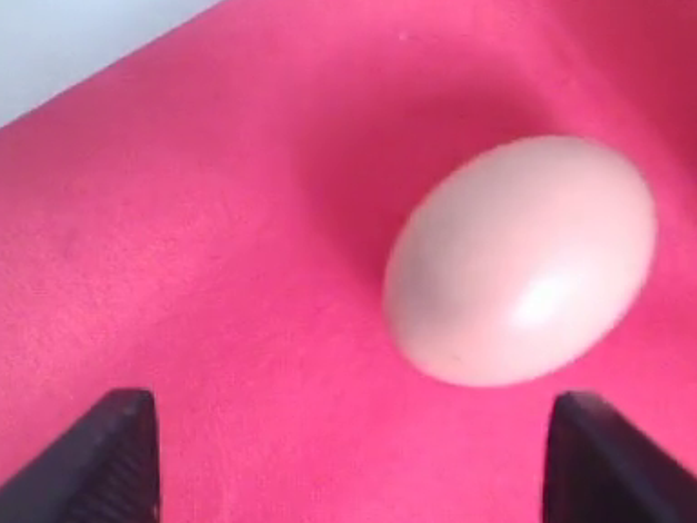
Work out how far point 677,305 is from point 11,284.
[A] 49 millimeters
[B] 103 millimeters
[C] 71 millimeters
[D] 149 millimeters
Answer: D
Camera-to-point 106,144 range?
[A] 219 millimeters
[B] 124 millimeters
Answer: A
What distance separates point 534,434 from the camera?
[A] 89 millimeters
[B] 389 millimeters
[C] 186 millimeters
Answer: C
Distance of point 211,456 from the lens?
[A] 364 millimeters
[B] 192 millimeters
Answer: B
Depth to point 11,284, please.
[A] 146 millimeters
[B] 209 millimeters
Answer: B
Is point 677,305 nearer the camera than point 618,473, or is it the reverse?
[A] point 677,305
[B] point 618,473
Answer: B
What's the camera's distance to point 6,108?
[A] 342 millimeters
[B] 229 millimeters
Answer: B
